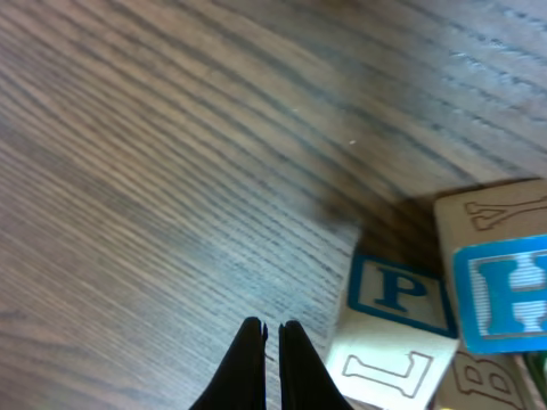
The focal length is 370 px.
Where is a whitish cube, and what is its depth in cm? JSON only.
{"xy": [393, 330], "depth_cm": 9.3}
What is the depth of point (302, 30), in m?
0.100
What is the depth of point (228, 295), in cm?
14.1
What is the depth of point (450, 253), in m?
0.084
